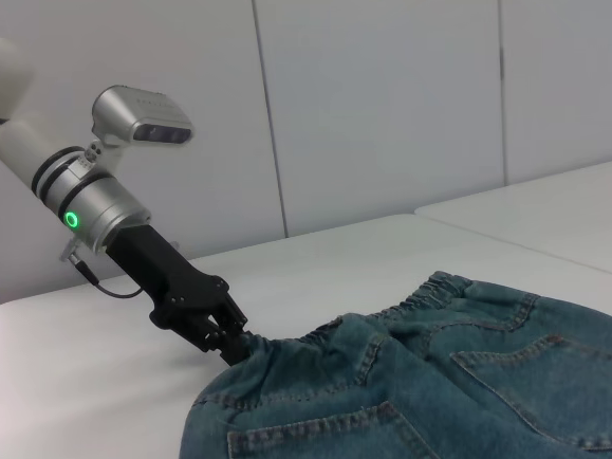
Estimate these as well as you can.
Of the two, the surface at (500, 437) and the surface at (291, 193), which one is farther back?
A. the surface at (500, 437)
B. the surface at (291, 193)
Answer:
B
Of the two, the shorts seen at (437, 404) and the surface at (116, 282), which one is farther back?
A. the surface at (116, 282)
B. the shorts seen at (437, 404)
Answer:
A
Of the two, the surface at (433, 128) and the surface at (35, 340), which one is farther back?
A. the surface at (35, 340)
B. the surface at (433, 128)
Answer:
B
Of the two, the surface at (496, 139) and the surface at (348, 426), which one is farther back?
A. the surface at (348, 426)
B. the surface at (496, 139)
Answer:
B
